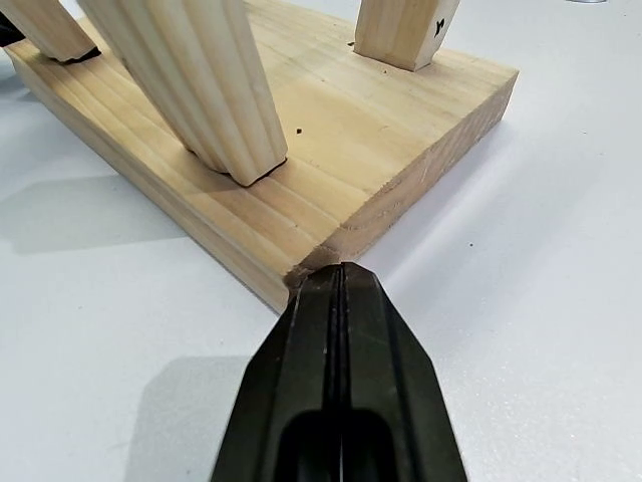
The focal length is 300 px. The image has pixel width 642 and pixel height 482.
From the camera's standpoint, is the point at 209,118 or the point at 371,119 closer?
the point at 209,118

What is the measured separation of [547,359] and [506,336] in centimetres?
1.3

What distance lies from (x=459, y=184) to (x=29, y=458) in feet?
0.59

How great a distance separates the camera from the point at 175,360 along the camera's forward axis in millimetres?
100

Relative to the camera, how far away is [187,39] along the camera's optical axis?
69 millimetres

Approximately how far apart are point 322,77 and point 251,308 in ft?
0.36

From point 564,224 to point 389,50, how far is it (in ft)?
0.35

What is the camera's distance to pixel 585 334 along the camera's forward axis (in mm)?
96

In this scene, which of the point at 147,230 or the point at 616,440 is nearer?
the point at 616,440

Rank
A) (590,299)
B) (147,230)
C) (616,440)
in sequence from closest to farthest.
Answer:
(616,440)
(590,299)
(147,230)

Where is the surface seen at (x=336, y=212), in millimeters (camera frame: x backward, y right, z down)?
(-91, 2, -13)

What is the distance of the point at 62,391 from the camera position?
9.7 centimetres

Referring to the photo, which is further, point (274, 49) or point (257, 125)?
point (274, 49)

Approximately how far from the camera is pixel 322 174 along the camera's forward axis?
0.334 feet

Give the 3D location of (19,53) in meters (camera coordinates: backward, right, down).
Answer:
(-0.169, -0.180, -0.116)

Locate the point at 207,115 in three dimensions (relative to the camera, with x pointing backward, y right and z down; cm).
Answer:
(-8.4, -3.4, -3.8)

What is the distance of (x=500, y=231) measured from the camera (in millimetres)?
120

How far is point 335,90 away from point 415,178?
0.06m

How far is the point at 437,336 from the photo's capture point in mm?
99

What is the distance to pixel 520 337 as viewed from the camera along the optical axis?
0.10 meters

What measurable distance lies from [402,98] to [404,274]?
7.7 centimetres

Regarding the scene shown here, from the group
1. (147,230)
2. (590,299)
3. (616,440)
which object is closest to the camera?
(616,440)

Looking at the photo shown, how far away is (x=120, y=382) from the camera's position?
98 millimetres
